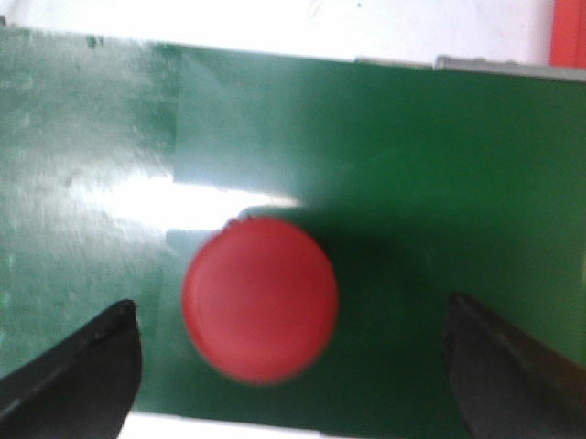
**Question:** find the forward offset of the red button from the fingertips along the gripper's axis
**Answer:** 12 mm

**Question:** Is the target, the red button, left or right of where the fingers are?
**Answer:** left

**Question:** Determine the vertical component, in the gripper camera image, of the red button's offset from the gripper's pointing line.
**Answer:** up: 5 mm

